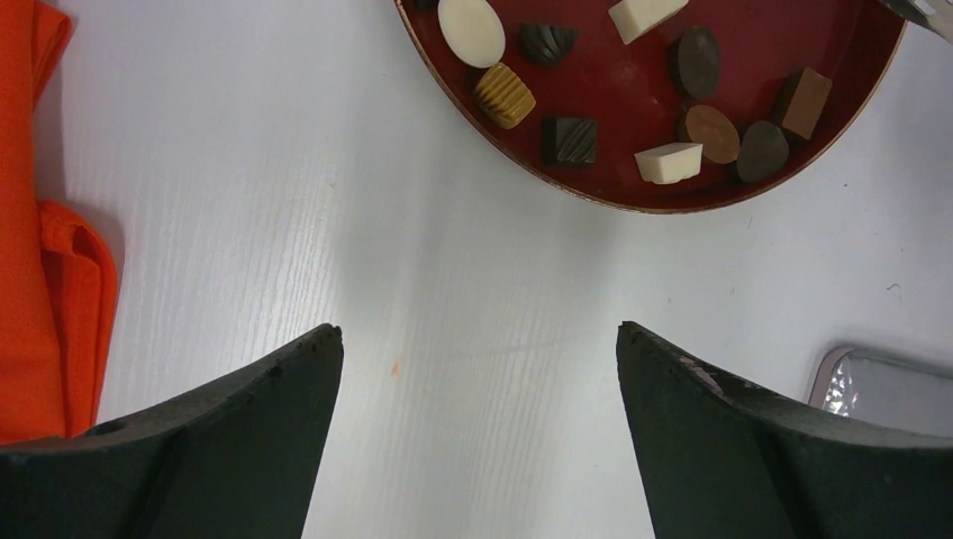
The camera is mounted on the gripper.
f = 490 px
Looking through the camera, the chocolate located at (570, 134) is about two hundred fifty millimetres away.
The distance from the camera to the red plate is two hundred eighty-nine millimetres.
A grasp on the chocolate located at (570, 134) requires a jaw opening of about twenty-seven millimetres.
